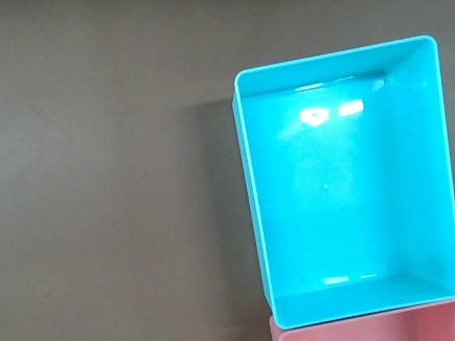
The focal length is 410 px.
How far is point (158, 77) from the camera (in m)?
0.572
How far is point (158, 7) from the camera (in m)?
0.562
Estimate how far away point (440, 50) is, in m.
0.565
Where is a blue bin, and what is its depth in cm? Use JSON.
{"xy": [342, 130], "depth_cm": 57.8}
